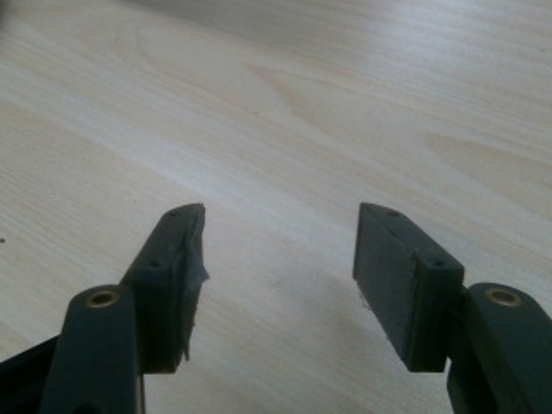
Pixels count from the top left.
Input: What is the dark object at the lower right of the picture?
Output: A gripper finger
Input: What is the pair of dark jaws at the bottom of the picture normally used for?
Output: They are used to grip and hold objects.
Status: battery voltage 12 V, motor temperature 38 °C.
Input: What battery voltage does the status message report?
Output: 12 V
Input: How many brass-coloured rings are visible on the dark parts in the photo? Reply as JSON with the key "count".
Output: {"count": 2}
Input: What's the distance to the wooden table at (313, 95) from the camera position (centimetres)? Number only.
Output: 17.3
